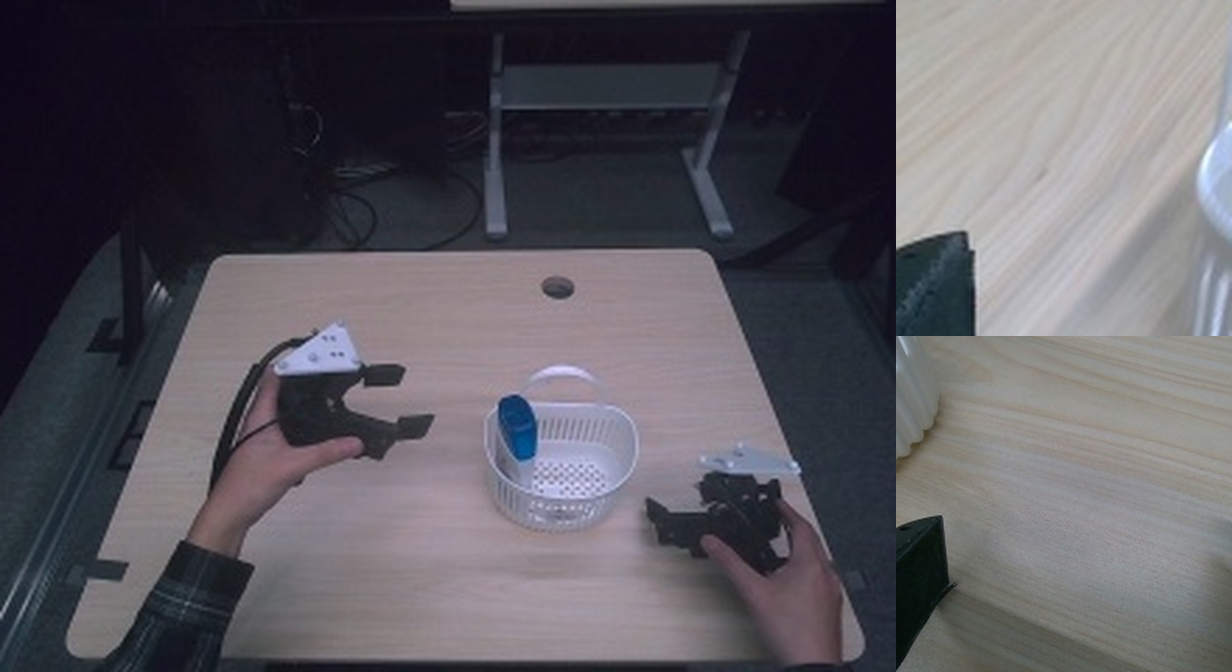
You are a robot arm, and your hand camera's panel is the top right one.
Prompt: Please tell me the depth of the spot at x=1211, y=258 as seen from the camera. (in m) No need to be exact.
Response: around 0.21 m

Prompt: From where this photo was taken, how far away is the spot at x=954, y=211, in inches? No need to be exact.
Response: around 13 in

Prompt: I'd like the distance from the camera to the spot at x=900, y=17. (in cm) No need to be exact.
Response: around 48 cm

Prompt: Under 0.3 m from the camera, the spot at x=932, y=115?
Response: no

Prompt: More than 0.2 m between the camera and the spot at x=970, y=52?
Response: yes

